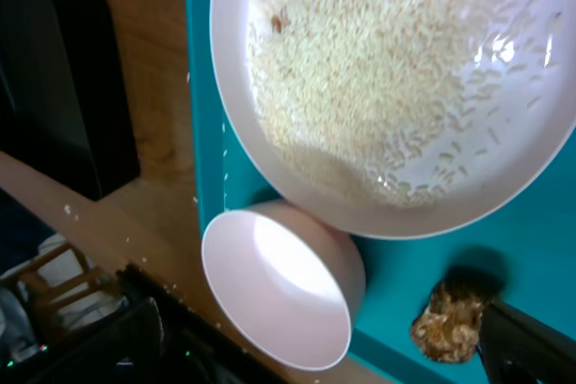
Question: Q: lateral offset of the white bowl at x=283, y=262 from the end effector's fingertips.
Answer: Left: 2.9 cm

Question: How much more forward travel do the fingers need to be level with the white bowl at x=283, y=262?
Answer: 15.1 cm

